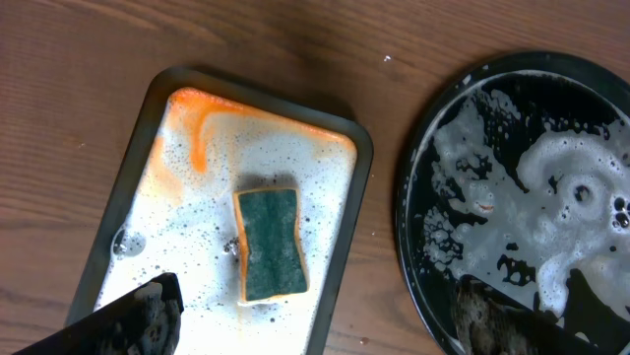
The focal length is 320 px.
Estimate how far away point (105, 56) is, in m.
0.280
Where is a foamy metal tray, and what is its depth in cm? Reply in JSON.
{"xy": [180, 84], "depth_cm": 27.0}
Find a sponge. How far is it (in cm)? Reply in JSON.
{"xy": [266, 206], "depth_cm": 26.0}
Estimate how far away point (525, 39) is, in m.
0.359
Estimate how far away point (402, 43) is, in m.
0.332
